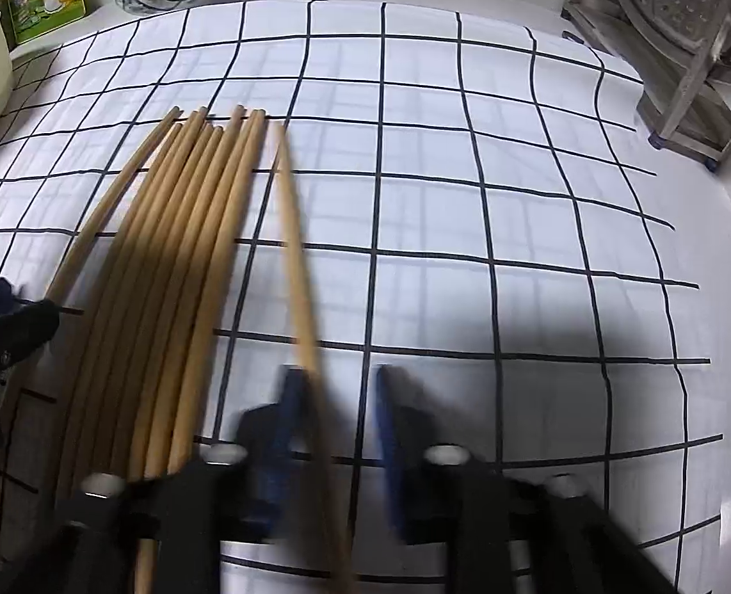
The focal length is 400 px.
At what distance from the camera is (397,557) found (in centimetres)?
10.3

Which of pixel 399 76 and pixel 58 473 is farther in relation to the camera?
pixel 399 76

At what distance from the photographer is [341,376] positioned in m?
0.129

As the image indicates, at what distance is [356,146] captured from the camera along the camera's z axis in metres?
0.176

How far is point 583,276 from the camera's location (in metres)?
0.150

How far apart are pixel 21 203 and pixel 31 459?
144 mm

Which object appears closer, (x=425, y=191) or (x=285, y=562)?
(x=285, y=562)

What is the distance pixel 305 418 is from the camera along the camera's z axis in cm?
12.2

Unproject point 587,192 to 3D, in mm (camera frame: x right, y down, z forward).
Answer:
(114, -52, 172)

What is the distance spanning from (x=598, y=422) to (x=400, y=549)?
0.277ft

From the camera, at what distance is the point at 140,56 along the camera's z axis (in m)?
0.208

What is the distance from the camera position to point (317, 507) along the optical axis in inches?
4.31

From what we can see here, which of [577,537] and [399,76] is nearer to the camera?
[577,537]

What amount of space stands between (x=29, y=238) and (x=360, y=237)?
0.555ft

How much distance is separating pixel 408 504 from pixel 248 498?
0.108 feet

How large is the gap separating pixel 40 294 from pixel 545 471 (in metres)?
0.217

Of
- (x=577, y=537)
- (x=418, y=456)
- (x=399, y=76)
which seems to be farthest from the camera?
(x=399, y=76)

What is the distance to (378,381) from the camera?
0.405 feet

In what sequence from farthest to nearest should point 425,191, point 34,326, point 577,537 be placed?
point 425,191 > point 34,326 > point 577,537

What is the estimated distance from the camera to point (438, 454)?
0.080 metres

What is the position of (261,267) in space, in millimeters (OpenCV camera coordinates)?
(-39, -11, 145)

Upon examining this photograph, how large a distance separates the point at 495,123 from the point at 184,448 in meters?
0.209

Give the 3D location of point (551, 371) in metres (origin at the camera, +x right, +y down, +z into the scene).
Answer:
(0.069, 0.027, 0.132)
